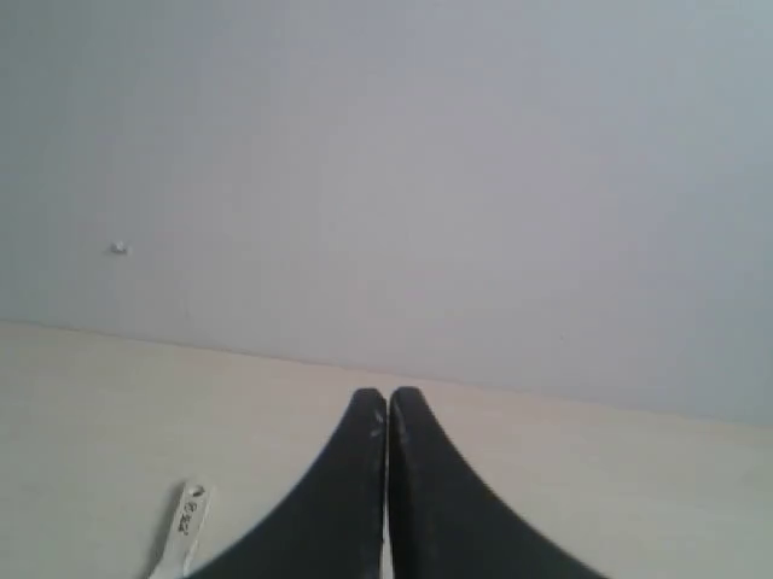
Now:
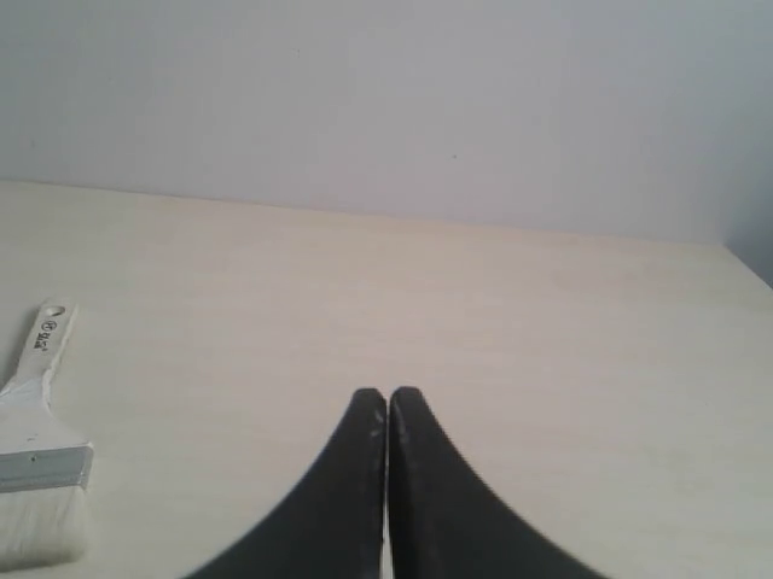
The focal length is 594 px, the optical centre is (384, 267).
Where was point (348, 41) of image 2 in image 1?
[459, 237]
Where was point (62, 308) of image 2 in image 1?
[201, 487]
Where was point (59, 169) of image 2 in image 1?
[205, 336]
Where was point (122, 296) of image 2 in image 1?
[251, 475]
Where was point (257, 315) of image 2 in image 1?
hidden
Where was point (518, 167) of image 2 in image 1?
[625, 350]
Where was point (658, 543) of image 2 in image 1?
out of view
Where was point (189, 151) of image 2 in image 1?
[313, 324]
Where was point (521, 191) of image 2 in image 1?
[628, 372]
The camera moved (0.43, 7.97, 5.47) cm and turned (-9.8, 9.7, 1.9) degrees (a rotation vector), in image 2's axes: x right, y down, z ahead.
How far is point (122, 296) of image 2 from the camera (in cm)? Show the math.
Match in image 1: (251, 475)
Lens distortion: small
With the camera's turn undone = (251, 475) rotated by (9.8, -9.7, -1.9) degrees = (154, 380)
Parallax in y = 380 − 296 = 84 px
Pixels from centre = 380 − 267 = 113 px
Depth = (focal length × move down − pixels from centre × move ahead) / parallax = (594 × 7.97 − 113 × 5.47) / 84 = (4734.18 − 618.11) / 84 = 4116.07 / 84 = 49.0 cm
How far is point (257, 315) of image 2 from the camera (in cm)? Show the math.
Match in image 1: hidden, so can't triangulate
Estimated depth ≈ 49.5 cm
